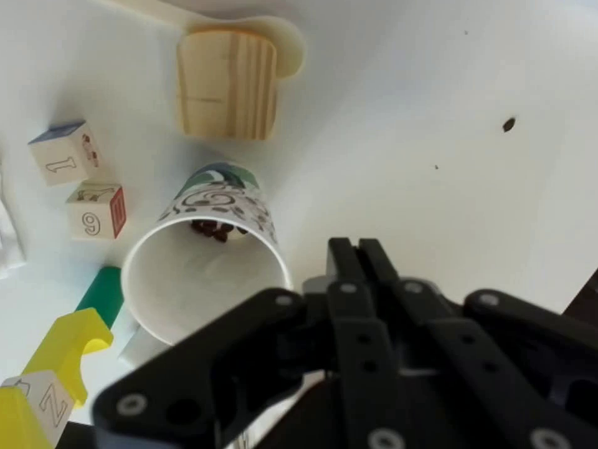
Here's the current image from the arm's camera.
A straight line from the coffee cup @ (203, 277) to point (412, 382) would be 22.2 centimeters long.
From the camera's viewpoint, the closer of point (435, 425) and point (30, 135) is point (435, 425).
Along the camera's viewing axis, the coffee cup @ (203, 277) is 30.1 centimeters out.
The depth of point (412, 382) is 9.6 centimeters.
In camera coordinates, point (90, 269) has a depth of 35.9 centimeters.
